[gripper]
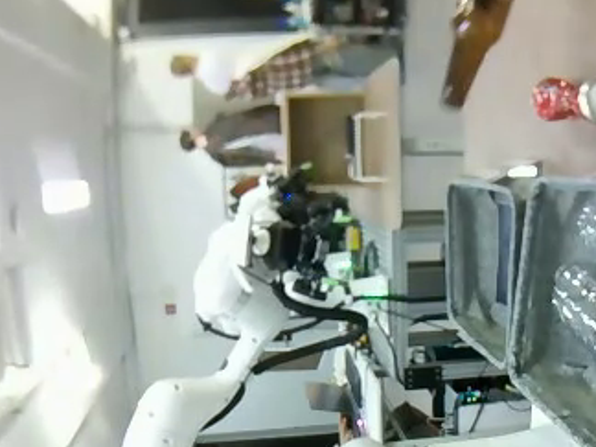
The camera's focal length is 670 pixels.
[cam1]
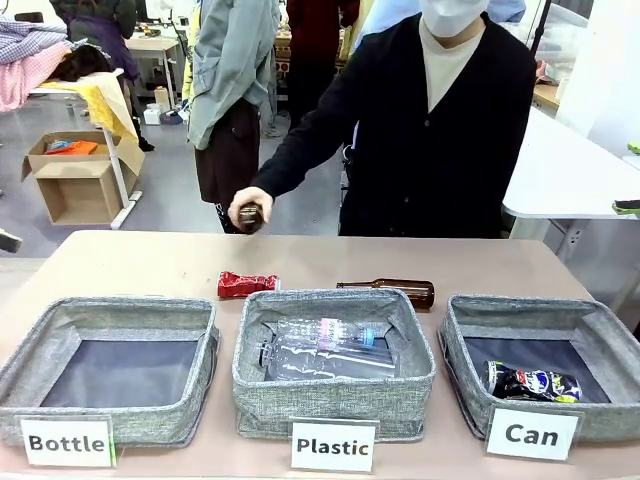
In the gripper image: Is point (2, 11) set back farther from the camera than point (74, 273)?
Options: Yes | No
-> No
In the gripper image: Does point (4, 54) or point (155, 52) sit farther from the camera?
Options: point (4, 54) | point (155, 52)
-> point (155, 52)
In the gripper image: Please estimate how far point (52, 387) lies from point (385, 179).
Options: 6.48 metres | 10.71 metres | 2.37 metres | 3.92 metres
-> 2.37 metres
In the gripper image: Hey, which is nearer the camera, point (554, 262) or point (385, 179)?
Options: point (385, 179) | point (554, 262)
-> point (554, 262)
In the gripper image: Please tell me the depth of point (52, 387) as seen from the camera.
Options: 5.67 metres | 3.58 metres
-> 3.58 metres
